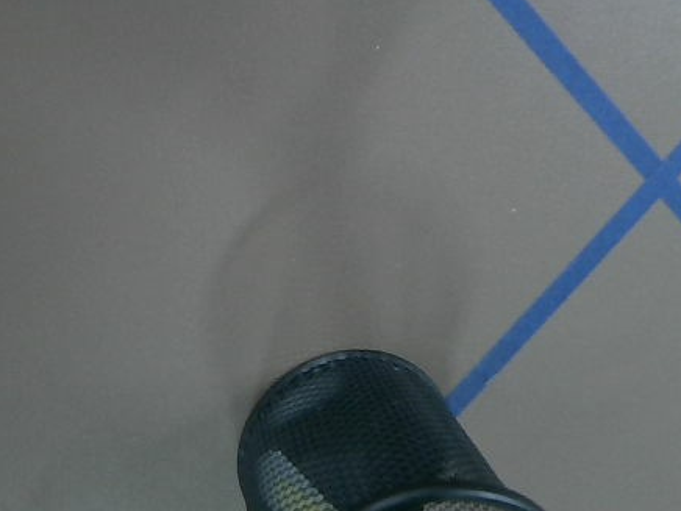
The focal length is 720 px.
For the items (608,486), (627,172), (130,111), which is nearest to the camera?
(130,111)

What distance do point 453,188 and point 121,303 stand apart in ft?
0.40

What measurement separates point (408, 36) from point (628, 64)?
86mm

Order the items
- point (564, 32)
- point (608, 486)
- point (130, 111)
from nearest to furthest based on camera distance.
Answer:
point (130, 111), point (564, 32), point (608, 486)

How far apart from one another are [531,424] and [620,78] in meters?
0.14

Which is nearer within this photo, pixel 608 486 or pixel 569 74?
pixel 569 74

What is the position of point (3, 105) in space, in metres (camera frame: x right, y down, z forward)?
(-0.103, -0.046, 0.222)

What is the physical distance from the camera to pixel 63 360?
0.813 ft

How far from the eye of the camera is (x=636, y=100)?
0.27 meters

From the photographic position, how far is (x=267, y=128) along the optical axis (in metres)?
0.24

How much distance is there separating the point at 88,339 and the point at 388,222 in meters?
0.11

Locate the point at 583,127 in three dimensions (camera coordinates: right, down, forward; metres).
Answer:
(0.091, -0.048, 0.263)

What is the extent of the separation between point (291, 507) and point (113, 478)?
0.280 ft

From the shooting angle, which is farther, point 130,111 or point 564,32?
point 564,32

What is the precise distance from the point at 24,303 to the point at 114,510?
8.2cm

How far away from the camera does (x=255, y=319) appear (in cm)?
25.8

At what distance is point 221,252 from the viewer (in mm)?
248

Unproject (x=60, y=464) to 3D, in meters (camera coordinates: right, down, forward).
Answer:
(-0.096, 0.072, 0.258)

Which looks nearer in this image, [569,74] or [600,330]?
[569,74]

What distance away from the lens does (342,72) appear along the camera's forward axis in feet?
0.79

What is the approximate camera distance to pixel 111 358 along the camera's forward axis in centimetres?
25.1

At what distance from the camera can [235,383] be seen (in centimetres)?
26.3

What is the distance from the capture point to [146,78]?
228 mm
